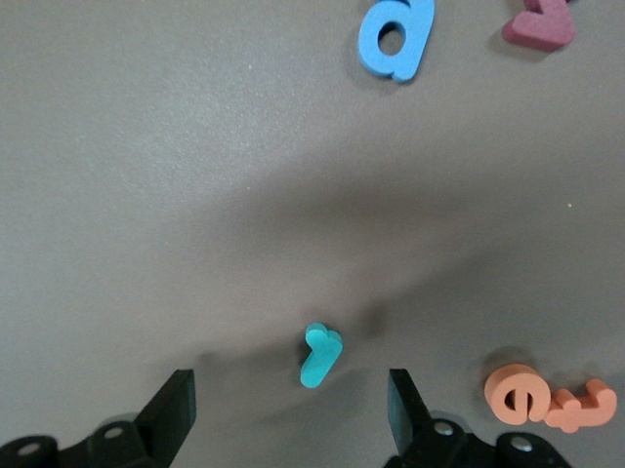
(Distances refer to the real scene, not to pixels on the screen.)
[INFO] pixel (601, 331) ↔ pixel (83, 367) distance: 23.0 cm
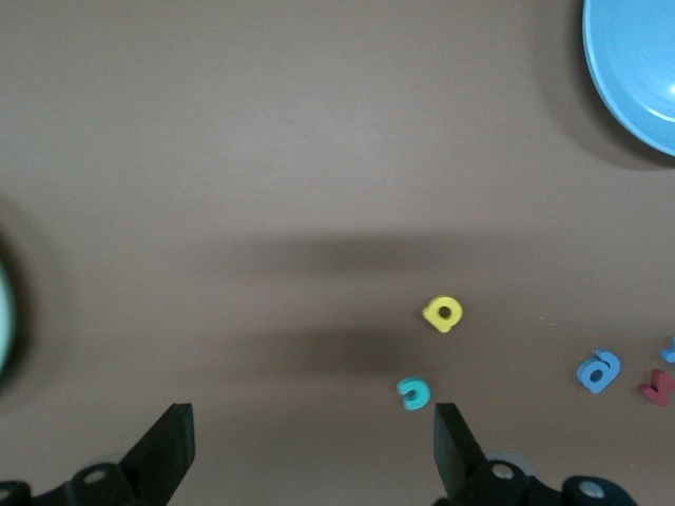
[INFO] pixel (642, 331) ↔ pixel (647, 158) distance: 13.5 cm
